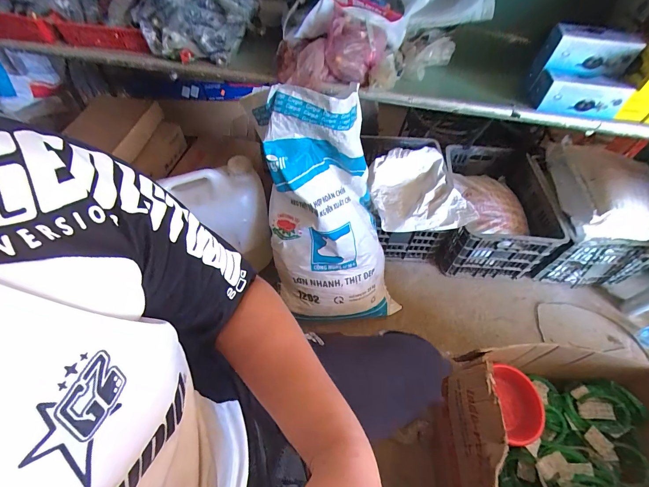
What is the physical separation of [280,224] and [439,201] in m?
0.531

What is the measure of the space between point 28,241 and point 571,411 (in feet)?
3.746

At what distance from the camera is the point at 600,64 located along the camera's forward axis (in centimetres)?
74.8

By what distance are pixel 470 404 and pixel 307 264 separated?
0.534 meters

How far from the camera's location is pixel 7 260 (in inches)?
6.24

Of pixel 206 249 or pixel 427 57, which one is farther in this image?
pixel 427 57

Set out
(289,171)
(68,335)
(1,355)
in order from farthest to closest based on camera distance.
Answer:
(289,171) → (68,335) → (1,355)

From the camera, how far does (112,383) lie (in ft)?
0.663

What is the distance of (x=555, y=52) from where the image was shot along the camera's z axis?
74.5 cm

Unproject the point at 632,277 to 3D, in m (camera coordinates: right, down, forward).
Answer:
(1.167, 0.128, 1.195)

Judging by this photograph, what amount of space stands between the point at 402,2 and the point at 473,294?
1010 mm

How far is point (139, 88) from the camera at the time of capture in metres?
1.234

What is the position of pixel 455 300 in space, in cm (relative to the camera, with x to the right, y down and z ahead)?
(50.1, 21.9, 121.0)

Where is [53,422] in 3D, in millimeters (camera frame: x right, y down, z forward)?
(-148, 98, 172)

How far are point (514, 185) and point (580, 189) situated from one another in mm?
294

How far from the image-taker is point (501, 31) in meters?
0.898

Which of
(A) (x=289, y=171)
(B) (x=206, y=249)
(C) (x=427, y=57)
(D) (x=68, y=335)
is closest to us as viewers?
(D) (x=68, y=335)

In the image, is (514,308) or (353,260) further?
(514,308)

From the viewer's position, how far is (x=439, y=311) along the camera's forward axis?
119.7 cm

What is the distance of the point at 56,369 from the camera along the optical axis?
6.87 inches

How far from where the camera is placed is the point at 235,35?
83.2cm

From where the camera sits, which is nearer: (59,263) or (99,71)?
(59,263)

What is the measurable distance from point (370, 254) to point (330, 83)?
1.589ft
